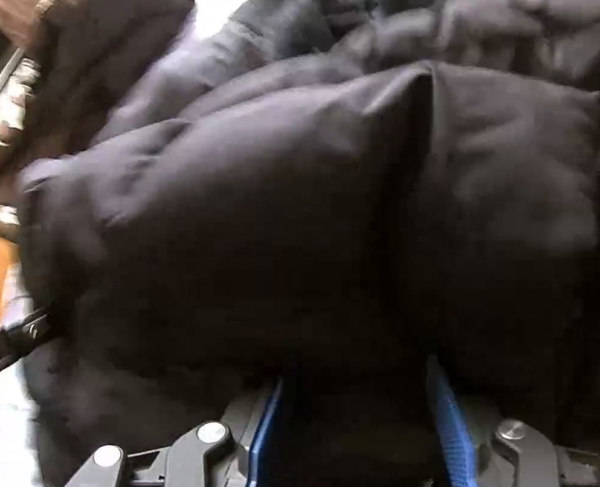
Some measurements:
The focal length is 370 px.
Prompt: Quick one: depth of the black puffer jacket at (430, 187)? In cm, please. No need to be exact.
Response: 7 centimetres

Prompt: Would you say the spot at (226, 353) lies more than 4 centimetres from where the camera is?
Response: Yes

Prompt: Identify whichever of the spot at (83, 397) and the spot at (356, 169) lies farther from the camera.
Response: The spot at (83, 397)

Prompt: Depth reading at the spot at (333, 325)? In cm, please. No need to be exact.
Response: 9 centimetres

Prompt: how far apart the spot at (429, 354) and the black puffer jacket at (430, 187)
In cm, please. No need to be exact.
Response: 5 centimetres

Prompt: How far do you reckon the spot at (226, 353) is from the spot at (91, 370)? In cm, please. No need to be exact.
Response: 6 centimetres

